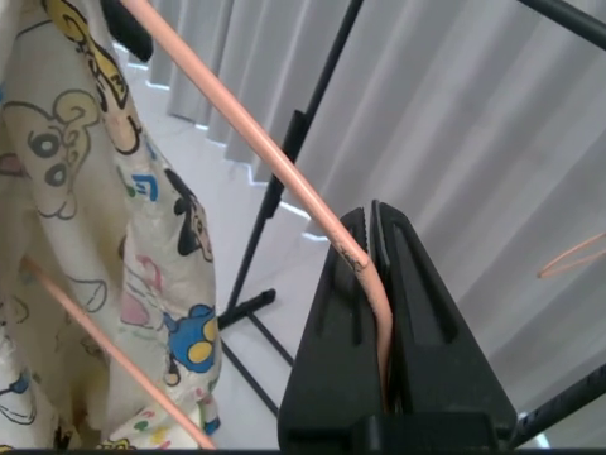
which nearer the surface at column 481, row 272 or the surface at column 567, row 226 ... surface at column 567, row 226
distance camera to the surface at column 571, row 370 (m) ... 1.16
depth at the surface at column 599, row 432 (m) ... 1.16
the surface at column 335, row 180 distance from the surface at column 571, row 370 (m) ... 1.02
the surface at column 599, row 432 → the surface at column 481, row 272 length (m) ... 0.59
